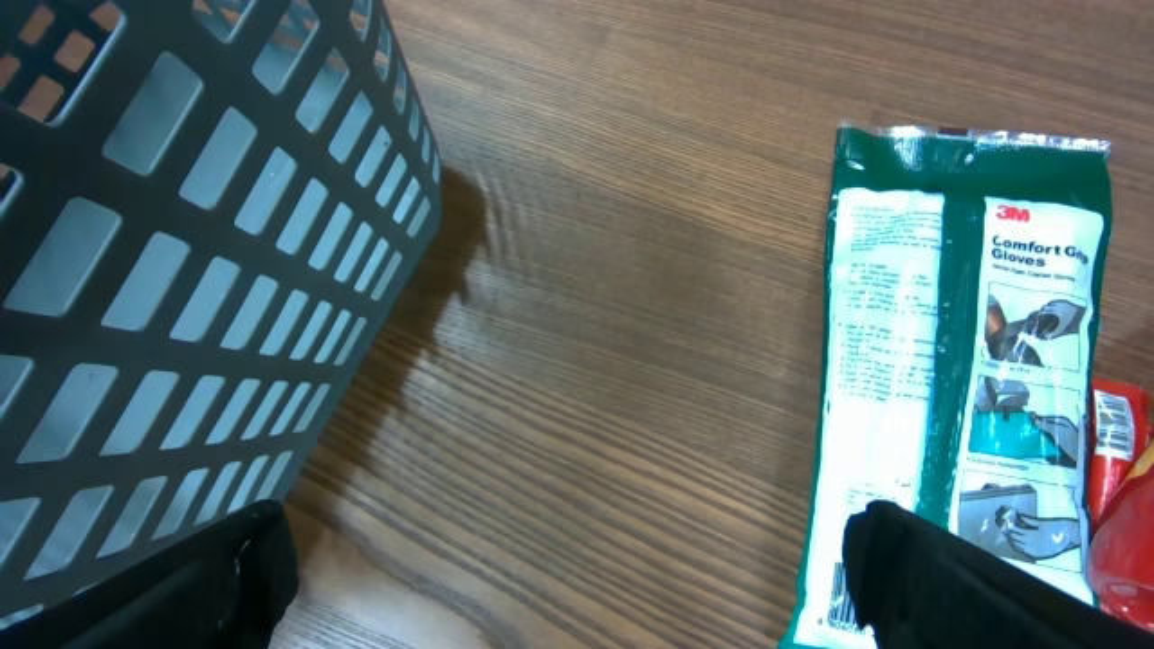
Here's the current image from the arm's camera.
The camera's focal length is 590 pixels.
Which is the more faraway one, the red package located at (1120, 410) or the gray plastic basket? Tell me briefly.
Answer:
Probably the red package.
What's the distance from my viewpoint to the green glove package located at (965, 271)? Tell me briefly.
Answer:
Around 29.6 centimeters.
